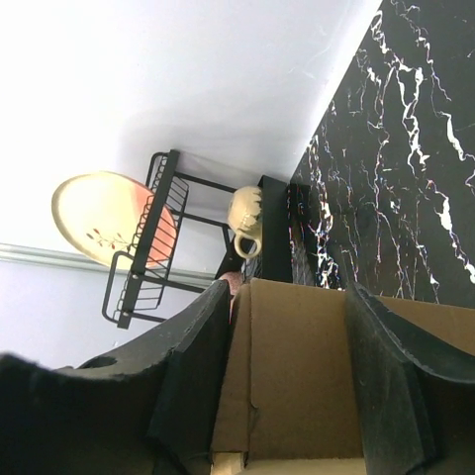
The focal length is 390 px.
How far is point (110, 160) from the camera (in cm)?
71.6
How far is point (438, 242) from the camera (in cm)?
31.7
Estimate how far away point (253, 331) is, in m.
0.133
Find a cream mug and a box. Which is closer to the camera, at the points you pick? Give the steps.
Cream mug: at (245, 207), depth ≈ 70.7 cm
Box: at (287, 411), depth ≈ 12.1 cm
Compare the depths: 12.1 < 70.7
Answer: box
